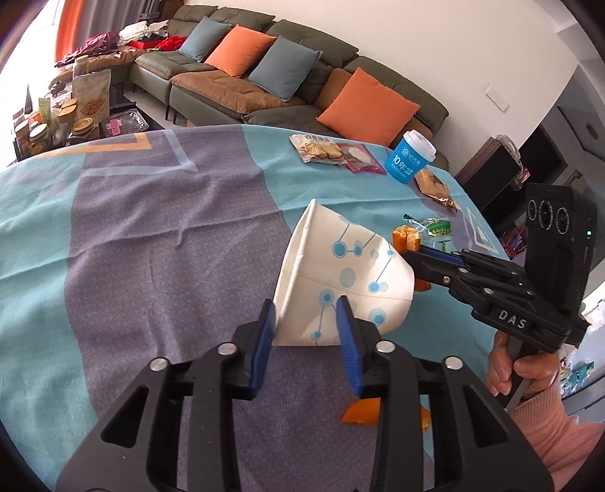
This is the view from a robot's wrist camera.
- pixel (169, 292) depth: 11.2 centimetres.
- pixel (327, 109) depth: 115.1 centimetres.
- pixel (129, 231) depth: 11.6 centimetres.
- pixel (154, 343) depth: 9.3 centimetres.
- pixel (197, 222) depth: 14.5 centimetres.
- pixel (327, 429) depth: 10.2 centimetres.
